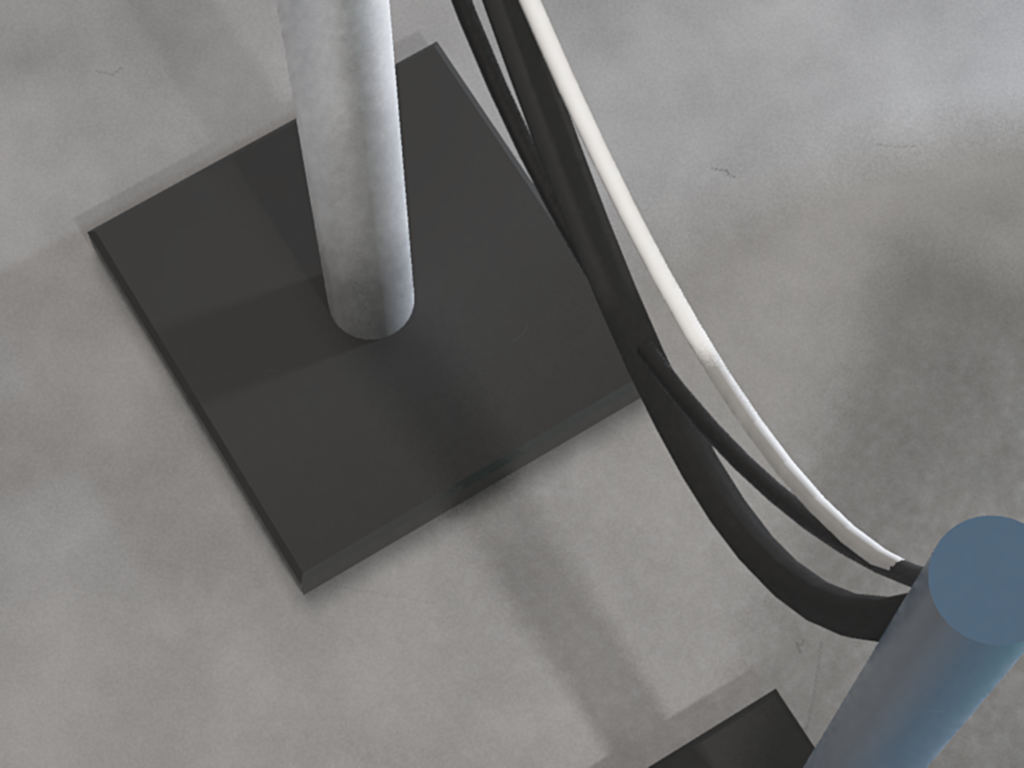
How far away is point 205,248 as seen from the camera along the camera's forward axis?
2.319 ft

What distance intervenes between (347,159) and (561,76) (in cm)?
18.7

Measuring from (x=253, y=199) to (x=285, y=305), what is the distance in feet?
0.112

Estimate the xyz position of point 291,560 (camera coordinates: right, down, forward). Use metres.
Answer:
(-0.060, 0.048, 0.677)

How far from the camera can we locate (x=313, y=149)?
587mm

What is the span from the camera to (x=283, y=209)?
71.1 centimetres

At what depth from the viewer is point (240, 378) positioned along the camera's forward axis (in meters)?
0.694

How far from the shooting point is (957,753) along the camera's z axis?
0.674 meters

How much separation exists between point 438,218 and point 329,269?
0.060m

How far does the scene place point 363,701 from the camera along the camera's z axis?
0.678 metres

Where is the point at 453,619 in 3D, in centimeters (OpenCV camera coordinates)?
(-1.6, 6.5, 68.6)

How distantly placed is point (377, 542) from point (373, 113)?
0.510ft

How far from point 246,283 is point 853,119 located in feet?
0.610

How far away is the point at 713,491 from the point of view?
45.5 cm

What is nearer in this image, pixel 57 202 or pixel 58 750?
pixel 58 750

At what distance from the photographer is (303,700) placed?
67.8 centimetres

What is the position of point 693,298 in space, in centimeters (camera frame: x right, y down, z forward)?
(5.2, -2.5, 71.9)

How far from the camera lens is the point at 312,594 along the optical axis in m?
0.688

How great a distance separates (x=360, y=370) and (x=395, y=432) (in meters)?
0.021
